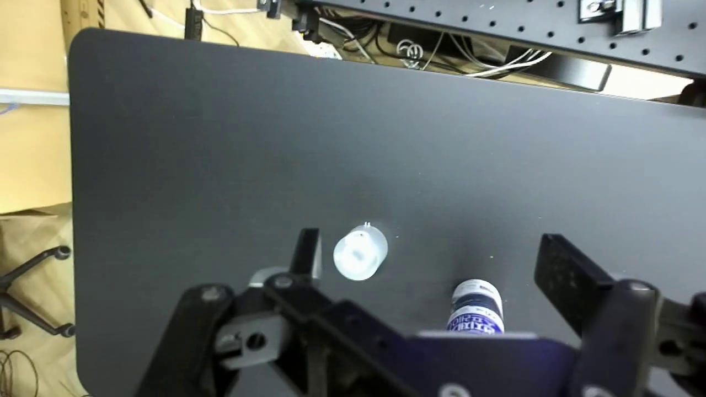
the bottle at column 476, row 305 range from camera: 444 mm
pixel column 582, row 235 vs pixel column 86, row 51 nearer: Pixel column 582, row 235
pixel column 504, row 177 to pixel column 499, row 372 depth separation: 401 mm
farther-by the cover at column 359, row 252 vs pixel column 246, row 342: 388 mm
